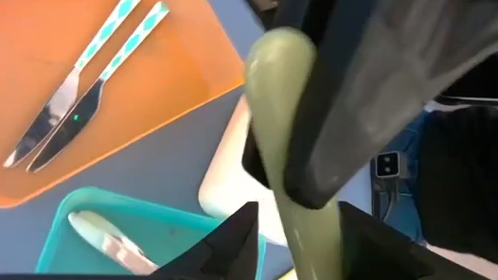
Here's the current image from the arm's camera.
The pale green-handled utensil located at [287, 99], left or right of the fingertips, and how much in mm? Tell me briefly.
Best guess: 5 mm to the left.

